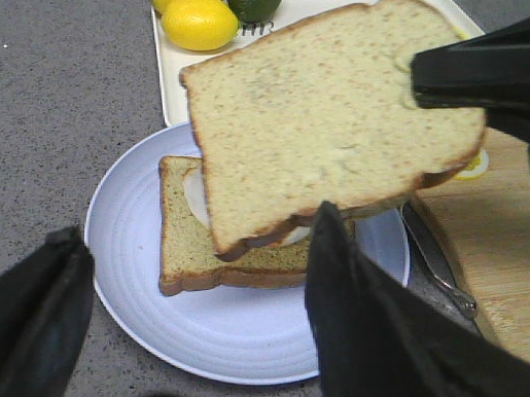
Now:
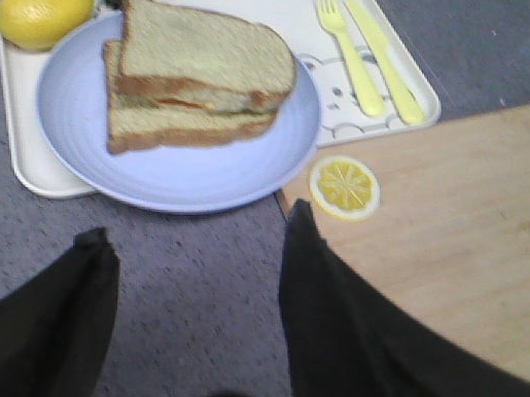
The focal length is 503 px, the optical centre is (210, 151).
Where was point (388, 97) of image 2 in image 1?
hidden
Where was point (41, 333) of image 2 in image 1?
on the gripper
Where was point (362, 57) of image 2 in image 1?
hidden
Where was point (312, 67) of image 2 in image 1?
hidden
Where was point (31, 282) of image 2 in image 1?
on the gripper
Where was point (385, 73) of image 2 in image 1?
hidden
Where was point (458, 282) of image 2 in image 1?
out of view
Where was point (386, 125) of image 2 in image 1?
hidden
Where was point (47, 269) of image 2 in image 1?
on the gripper
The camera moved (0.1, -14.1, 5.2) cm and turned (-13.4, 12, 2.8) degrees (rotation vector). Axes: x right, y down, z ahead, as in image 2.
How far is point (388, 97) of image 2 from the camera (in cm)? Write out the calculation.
Match in image 1: hidden, so can't triangulate
Depth ≈ 48.0 cm
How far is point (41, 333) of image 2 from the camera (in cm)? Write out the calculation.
Match in image 1: it moves with the camera, so can't triangulate
Depth ≈ 7.6 cm
